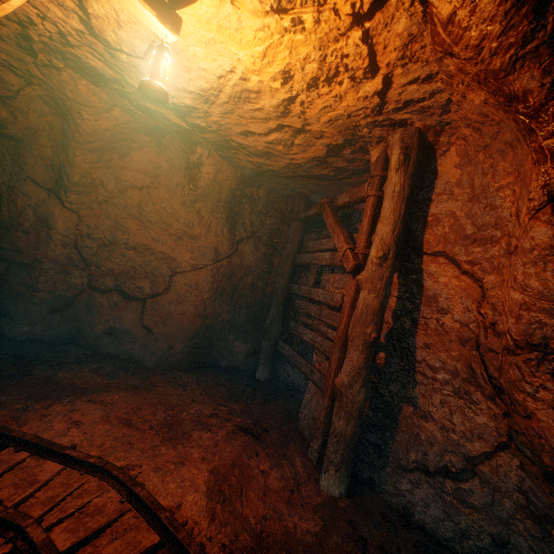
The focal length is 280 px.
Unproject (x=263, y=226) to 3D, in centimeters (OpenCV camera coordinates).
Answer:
(-33, -126, 691)

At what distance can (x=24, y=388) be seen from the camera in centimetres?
416

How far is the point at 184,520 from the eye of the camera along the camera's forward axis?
8.03 ft

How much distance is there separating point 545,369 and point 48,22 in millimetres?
5894

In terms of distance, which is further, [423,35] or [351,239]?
[351,239]

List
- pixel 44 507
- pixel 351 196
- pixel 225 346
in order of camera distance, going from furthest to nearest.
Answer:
pixel 225 346, pixel 351 196, pixel 44 507

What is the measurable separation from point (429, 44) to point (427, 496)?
4506 mm

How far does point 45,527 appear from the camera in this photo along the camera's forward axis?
2139mm

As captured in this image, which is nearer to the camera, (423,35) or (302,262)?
(423,35)

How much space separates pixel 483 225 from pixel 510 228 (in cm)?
34

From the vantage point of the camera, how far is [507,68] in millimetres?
2021

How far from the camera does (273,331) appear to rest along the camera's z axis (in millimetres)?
6629

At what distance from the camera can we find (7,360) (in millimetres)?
4758

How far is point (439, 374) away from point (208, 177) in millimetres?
5202

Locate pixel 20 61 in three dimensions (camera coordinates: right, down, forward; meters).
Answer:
(-3.61, -3.03, 3.90)

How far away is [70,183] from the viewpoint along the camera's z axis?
16.9 ft

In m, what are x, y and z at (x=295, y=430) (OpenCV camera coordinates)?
(0.30, 2.44, 4.41)

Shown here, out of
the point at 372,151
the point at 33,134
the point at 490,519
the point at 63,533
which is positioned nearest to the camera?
the point at 63,533

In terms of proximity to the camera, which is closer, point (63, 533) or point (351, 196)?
point (63, 533)

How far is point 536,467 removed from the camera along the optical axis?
2.37 m

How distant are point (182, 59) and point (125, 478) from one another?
4.32 metres

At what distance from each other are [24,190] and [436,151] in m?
6.89

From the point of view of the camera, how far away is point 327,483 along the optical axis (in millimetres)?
3354
